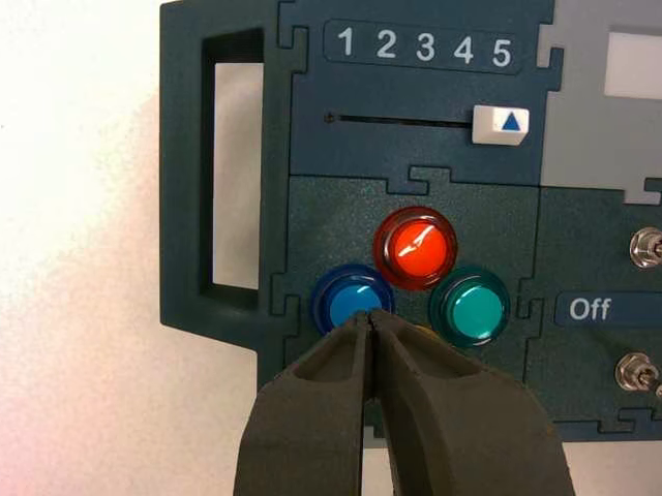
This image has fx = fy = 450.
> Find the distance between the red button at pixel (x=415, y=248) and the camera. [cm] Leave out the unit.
16.5
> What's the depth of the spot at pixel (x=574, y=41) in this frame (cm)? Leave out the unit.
17.1
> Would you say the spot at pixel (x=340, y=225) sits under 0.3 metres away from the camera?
yes
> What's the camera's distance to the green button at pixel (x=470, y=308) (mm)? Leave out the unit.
169
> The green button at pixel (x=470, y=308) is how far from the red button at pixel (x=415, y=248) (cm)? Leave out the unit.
3.2
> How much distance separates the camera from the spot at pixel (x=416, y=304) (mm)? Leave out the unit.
176
